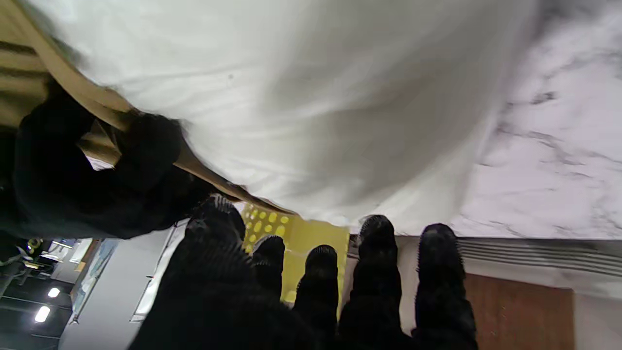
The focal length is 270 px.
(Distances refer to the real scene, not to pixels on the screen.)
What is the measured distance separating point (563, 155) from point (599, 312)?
256mm

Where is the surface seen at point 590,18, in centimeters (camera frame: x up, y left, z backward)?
(8.7, -14.9, -13.5)

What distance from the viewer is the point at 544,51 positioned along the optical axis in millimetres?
156

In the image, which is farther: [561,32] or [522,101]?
[522,101]

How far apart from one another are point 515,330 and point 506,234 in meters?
0.132

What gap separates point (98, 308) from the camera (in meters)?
3.156

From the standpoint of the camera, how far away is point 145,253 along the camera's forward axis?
3.519m

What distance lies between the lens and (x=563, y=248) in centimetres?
37.0

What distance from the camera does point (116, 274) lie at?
10.703ft

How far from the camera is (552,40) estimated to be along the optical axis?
0.150m

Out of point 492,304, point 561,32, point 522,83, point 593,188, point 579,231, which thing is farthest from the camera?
point 492,304

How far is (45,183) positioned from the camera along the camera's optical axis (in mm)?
163

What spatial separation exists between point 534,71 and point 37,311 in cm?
492.2

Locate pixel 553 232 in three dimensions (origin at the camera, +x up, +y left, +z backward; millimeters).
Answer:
(-61, -328, -346)

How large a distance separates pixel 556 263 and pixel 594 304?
6.0 cm

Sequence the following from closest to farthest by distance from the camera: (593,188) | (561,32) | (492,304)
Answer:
1. (561,32)
2. (593,188)
3. (492,304)

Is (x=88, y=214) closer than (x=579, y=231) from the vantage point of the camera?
Yes

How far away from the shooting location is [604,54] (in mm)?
148

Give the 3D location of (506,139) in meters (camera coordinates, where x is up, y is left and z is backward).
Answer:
(0.040, -0.174, -0.228)

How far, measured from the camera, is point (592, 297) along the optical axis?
1.095 ft

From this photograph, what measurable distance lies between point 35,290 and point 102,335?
1.083 metres

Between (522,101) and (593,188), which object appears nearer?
(522,101)

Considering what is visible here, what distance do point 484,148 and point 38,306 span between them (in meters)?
4.866
